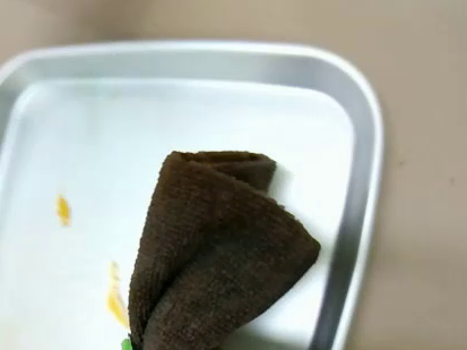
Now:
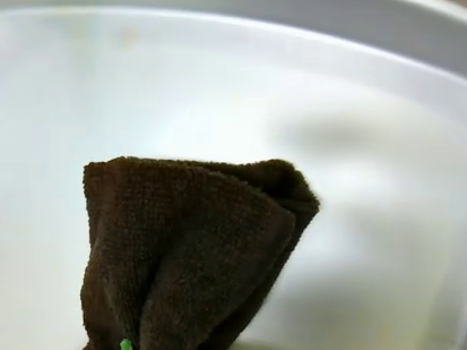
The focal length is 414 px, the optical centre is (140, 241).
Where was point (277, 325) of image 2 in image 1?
hidden
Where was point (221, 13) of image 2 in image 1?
[163, 80]
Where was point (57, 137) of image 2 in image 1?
[70, 158]
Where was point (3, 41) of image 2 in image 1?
[42, 101]
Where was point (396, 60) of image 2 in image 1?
[263, 94]
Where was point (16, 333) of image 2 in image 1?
[33, 288]
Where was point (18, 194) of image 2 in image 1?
[45, 193]
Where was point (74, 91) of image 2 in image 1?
[82, 130]
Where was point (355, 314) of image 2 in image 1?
hidden
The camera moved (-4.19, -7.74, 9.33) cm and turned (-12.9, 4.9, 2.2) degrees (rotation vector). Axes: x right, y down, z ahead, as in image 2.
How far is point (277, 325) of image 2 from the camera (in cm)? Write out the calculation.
Match in image 1: hidden, so can't triangulate
Depth by eye ≈ 15.4 cm
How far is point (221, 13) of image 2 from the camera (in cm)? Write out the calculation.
Match in image 1: (163, 80)
Lens distortion: too large to triangulate
Depth by eye ≈ 14.1 cm
